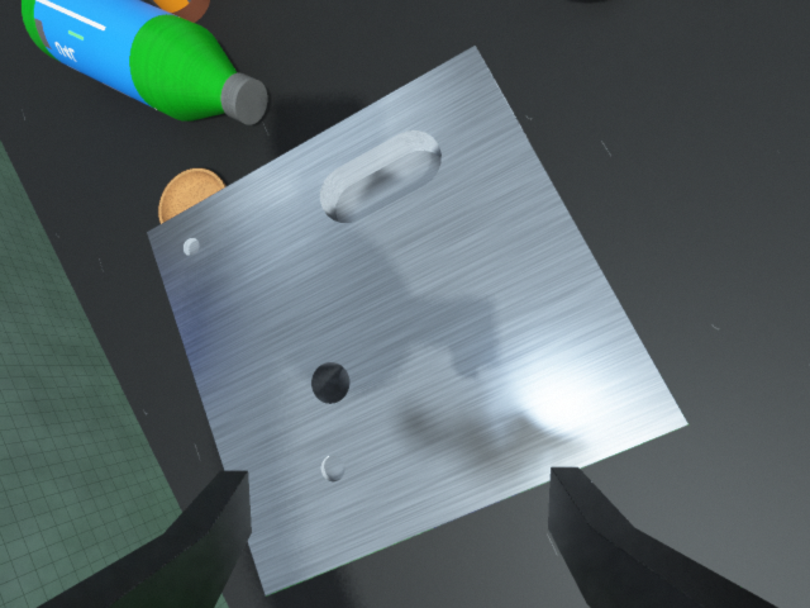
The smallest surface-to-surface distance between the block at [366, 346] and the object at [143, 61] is 3in.
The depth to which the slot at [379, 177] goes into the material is 1in.
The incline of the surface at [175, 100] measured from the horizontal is 68°.
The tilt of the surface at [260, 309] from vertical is 90°.
